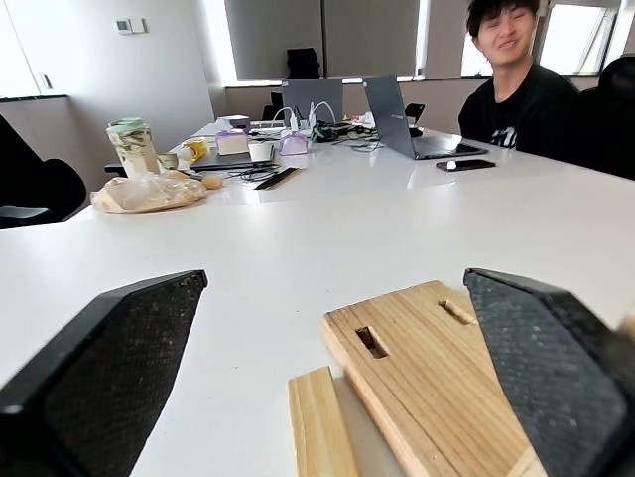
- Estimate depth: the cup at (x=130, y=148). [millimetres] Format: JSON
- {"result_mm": 676}
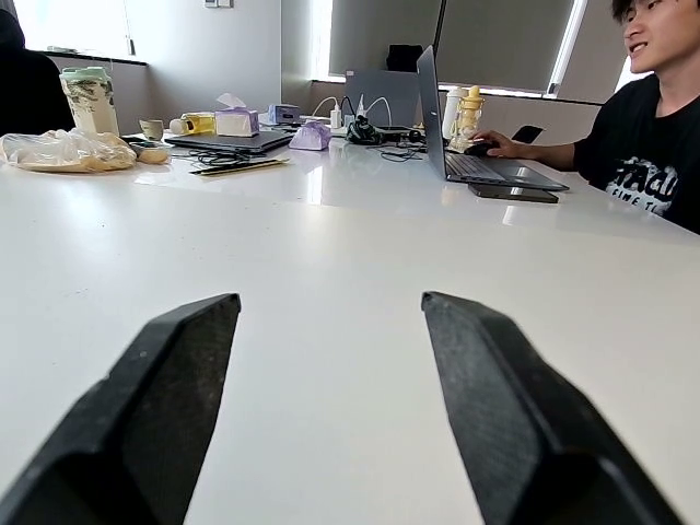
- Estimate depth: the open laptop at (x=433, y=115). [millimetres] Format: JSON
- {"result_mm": 710}
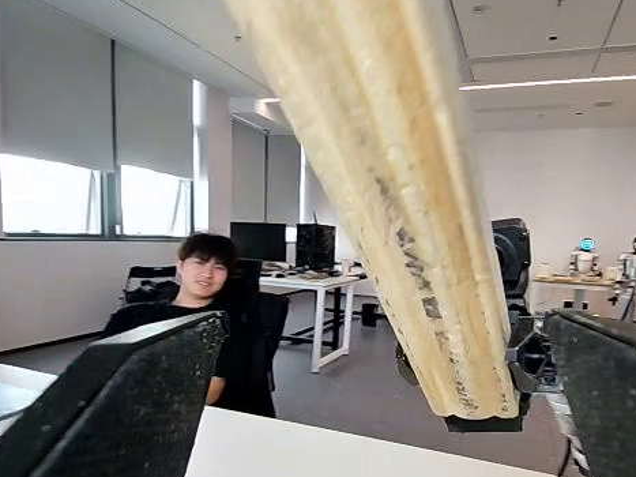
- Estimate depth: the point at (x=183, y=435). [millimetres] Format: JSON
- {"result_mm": 80}
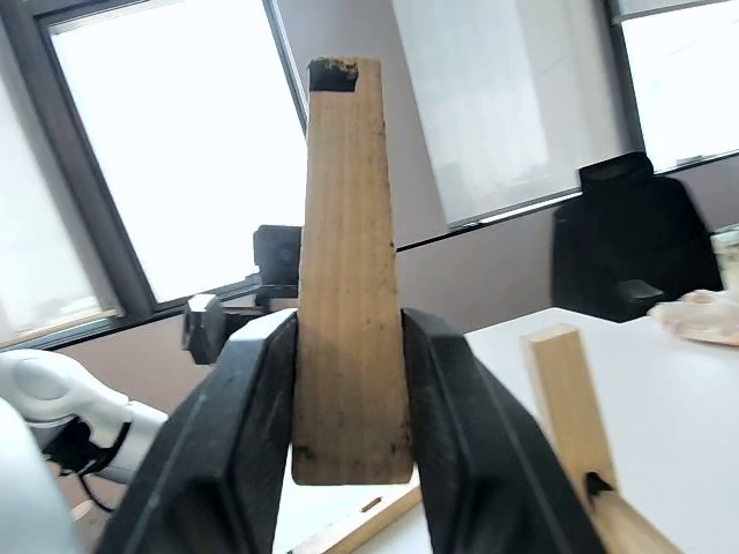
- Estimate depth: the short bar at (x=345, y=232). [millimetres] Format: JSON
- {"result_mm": 107}
